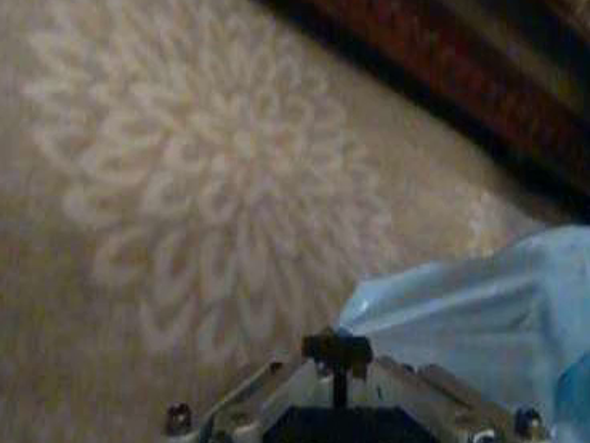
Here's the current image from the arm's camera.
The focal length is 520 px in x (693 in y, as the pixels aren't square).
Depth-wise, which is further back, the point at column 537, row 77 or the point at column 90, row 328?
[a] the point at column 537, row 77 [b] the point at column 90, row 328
[a]
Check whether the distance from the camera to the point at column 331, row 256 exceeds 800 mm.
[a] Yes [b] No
[b]
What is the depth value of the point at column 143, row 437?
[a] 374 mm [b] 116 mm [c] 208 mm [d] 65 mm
[a]
